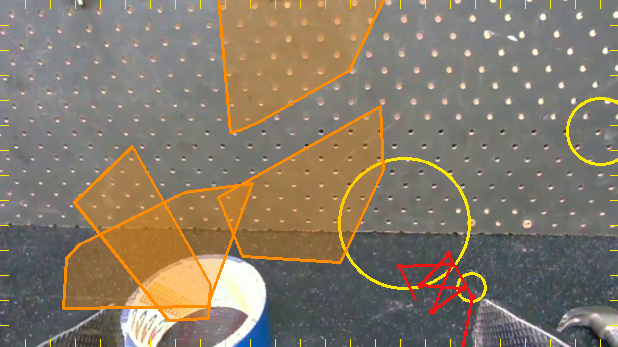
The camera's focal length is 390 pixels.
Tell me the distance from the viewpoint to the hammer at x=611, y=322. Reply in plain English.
10.4 inches or so.
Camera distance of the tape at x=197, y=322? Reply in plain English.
It's roughly 11.2 inches from the lens.
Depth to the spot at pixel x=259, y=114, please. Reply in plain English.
About 13.4 inches.
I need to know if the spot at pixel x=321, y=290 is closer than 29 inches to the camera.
Yes.
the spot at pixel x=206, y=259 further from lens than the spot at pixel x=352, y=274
No.
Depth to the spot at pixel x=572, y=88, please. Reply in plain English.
That's 12.5 inches.
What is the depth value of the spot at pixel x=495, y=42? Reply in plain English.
That's 12.1 inches.
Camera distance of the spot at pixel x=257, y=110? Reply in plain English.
I'd say 13.4 inches.
